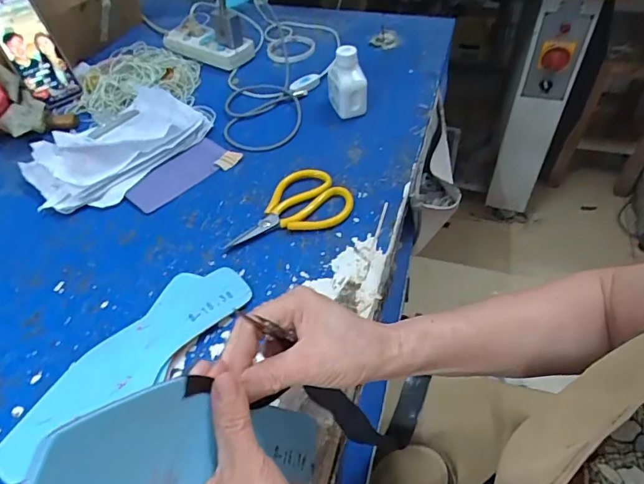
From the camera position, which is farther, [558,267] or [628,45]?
[558,267]

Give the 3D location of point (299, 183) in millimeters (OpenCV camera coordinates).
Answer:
(-29, -77, 600)

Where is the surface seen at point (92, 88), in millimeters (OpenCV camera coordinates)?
(-375, -251, 746)

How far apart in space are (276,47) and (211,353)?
23.09 inches

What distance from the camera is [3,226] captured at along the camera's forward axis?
576 mm

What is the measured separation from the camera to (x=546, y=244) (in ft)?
4.75

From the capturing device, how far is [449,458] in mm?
486

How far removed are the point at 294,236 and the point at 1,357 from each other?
32.5cm

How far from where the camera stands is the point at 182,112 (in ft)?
2.12

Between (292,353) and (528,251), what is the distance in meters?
1.33

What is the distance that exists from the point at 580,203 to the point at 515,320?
133.7 cm

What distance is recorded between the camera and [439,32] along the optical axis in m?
0.87

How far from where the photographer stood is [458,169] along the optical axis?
4.903ft

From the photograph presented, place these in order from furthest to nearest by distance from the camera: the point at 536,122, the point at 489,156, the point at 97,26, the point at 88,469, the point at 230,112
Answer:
the point at 489,156
the point at 536,122
the point at 97,26
the point at 230,112
the point at 88,469

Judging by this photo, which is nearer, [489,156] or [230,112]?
[230,112]

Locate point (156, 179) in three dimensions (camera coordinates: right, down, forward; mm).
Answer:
(-223, -84, 617)

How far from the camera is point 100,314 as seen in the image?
0.49 meters

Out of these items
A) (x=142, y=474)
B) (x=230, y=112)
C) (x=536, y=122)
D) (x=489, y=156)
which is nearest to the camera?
(x=142, y=474)

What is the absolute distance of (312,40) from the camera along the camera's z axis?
0.84 metres

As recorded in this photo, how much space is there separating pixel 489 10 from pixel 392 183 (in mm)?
1048

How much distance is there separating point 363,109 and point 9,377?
54.9 centimetres

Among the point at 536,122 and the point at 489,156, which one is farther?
the point at 489,156

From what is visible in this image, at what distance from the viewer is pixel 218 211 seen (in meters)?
0.58
